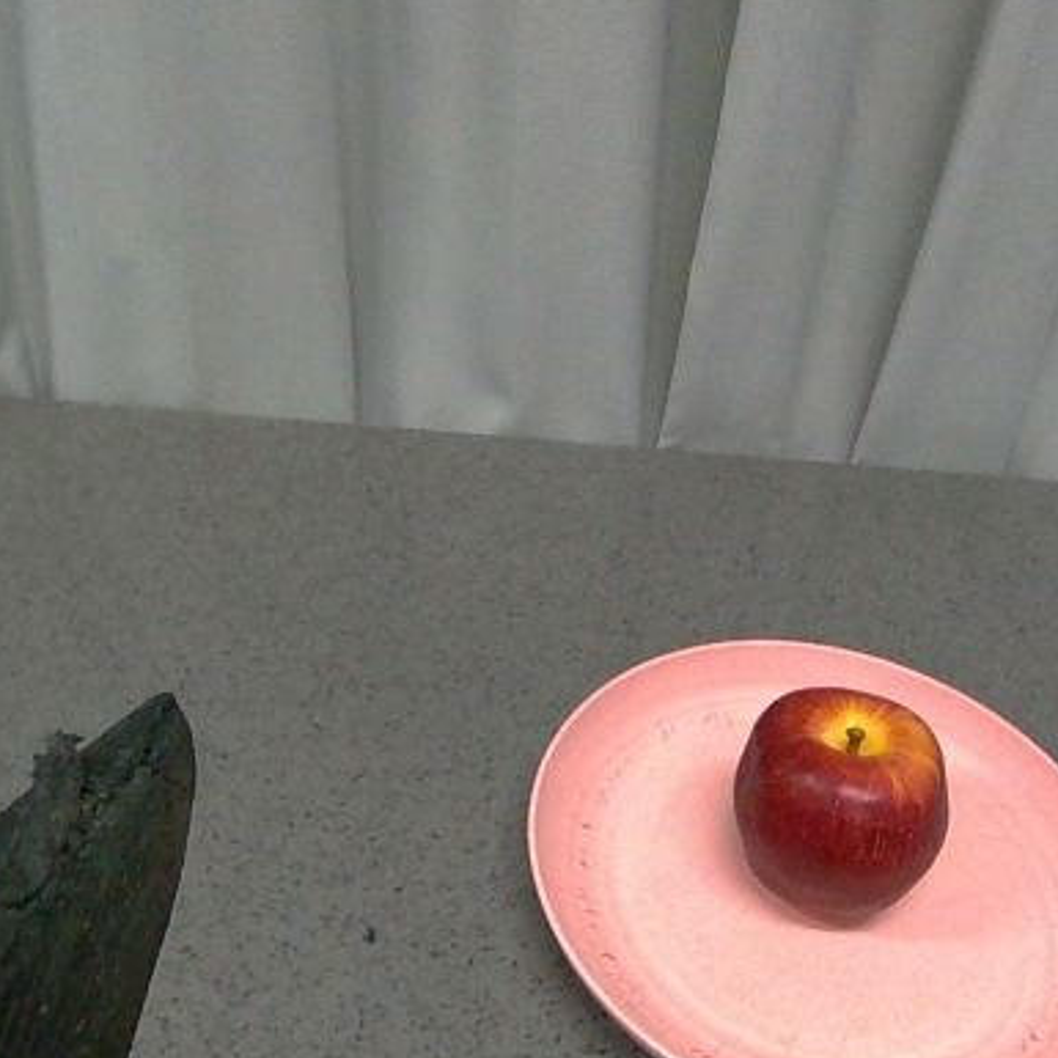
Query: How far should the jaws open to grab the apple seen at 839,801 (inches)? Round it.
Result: The physical width of the apple seen at 839,801 comes out to 3 in.
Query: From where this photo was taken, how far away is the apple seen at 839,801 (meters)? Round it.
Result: In camera coordinates, the apple seen at 839,801 has a depth of 0.37 m.
